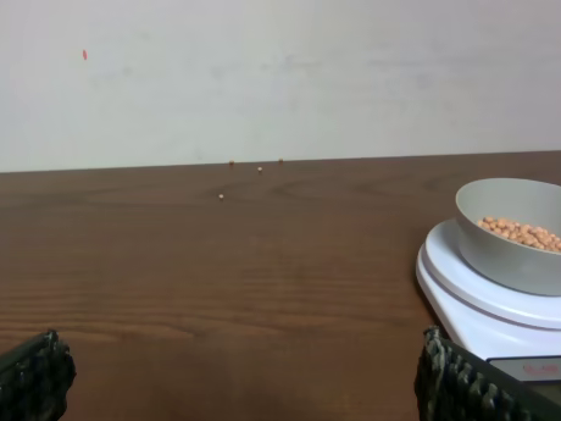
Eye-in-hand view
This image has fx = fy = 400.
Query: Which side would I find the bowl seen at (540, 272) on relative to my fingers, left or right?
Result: It's right for the bowl seen at (540, 272).
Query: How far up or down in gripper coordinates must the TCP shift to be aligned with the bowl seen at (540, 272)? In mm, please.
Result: The up/down offset of the bowl seen at (540, 272) from the tool axis, in the tool frame, is 80mm down.
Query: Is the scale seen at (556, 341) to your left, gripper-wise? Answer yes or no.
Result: no
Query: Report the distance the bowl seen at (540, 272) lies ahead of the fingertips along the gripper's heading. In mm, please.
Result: Around 157mm to go.
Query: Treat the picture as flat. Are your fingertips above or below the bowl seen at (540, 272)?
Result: In the picture, the fingertips are below the bowl seen at (540, 272).
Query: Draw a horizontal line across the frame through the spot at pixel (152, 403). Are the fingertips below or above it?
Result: The fingertips appear above the spot at pixel (152, 403) in the frame.
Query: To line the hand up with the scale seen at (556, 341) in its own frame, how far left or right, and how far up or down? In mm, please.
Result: The gripper should go 216mm to the right and 124mm down.
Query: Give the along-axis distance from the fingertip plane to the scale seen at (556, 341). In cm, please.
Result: The scale seen at (556, 341): 14cm.
